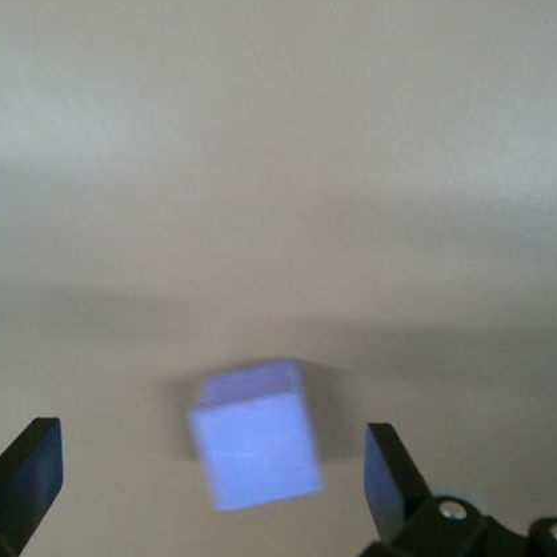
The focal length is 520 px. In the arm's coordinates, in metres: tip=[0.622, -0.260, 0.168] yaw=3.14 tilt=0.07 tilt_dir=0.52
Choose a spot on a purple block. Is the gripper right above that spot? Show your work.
Purple block: at (249, 421)
Where the gripper would land: (247, 314)
Error right in the image ≈ 0.004 m
Error up in the image ≈ -0.049 m
Image right, in the arm's axes = (cos(yaw), sin(yaw)) = (cos(3.14), sin(3.14)) = (-1.000, 0.002)
Image up, in the arm's axes = (-sin(yaw), cos(yaw)) = (-0.002, -1.000)
Move = error right × image right + error up × image up = 0.004 × (-1.000, 0.002) + (-0.049) × (-0.002, -1.000) = (-0.004, 0.049) m
Target = tip + move = (0.622, -0.260) + (-0.004, 0.049) = (0.618, -0.211) m
Distance to move = √((-0.004)² + 0.049²) = 0.049 m
Lined up (within 0.02 m)? 0.049 ≥ 0.02, so no
